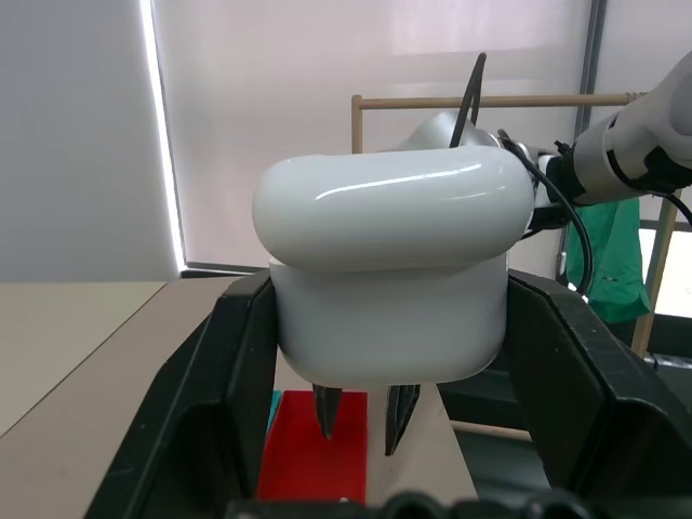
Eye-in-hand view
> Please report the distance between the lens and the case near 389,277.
0.086 m
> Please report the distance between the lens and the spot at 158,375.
0.065 m
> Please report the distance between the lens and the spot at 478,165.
0.075 m
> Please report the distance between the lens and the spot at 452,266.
0.083 m
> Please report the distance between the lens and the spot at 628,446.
0.062 m
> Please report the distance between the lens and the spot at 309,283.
0.086 m
